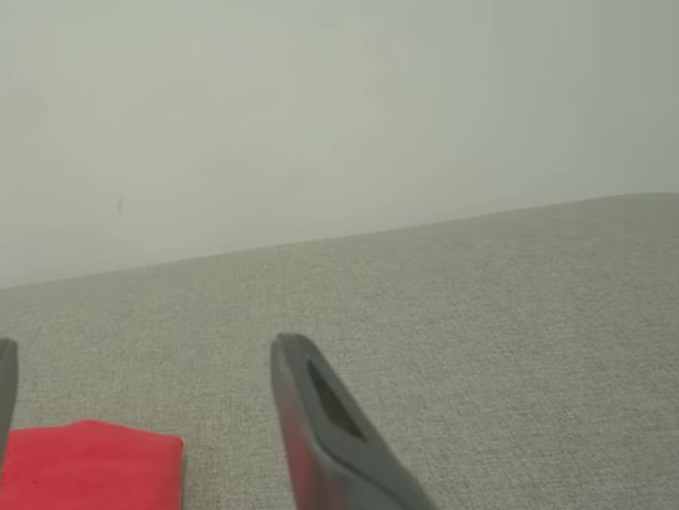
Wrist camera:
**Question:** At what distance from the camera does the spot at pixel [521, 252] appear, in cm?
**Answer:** It's about 46.0 cm away.

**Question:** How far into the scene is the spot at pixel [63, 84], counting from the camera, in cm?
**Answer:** Somewhere near 58.7 cm.

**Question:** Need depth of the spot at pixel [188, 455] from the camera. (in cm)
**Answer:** About 28.1 cm from the camera.

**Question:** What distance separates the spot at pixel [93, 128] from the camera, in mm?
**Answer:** About 607 mm from the camera.

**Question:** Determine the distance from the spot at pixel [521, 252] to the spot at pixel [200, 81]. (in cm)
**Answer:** 33.1 cm or so.

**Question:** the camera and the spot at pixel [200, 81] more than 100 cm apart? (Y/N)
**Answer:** N

